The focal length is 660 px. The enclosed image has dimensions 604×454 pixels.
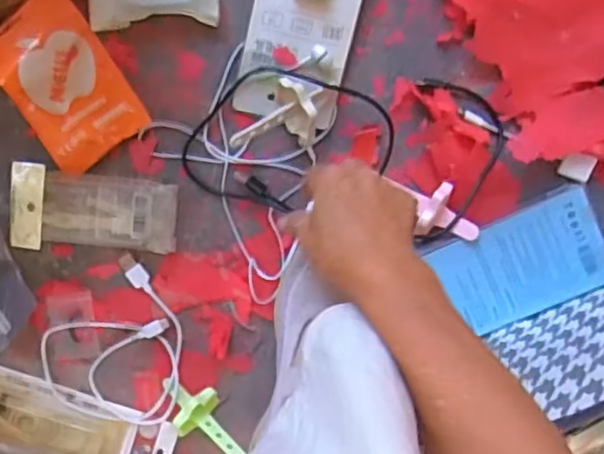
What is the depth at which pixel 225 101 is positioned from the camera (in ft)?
1.78

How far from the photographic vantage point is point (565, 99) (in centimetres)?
54.6

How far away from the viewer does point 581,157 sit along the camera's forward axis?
55.5 cm

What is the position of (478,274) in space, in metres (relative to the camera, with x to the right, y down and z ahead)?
(0.137, 0.038, 0.540)

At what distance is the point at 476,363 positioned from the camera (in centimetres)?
35.4

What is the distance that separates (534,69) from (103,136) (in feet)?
1.13

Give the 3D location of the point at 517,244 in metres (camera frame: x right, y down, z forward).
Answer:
(0.166, 0.015, 0.539)

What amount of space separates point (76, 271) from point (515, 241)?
359mm

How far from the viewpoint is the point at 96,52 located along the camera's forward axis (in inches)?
20.77

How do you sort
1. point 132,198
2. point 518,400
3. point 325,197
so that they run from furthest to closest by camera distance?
1. point 132,198
2. point 325,197
3. point 518,400

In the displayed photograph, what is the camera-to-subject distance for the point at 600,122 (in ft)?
1.78

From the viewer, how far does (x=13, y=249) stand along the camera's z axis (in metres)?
0.54

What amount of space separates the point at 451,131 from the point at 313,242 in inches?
6.32

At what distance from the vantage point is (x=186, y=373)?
55.3cm

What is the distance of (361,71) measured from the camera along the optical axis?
0.55 m

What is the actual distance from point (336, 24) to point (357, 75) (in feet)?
0.14

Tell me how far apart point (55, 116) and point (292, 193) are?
8.15 inches

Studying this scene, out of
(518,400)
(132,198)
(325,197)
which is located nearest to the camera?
(518,400)

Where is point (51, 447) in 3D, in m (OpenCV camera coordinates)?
(-0.222, 0.195, 0.555)

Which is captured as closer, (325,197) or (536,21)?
(325,197)

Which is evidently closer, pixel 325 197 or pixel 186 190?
pixel 325 197

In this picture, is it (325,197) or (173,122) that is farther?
(173,122)

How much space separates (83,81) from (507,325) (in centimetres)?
39.3
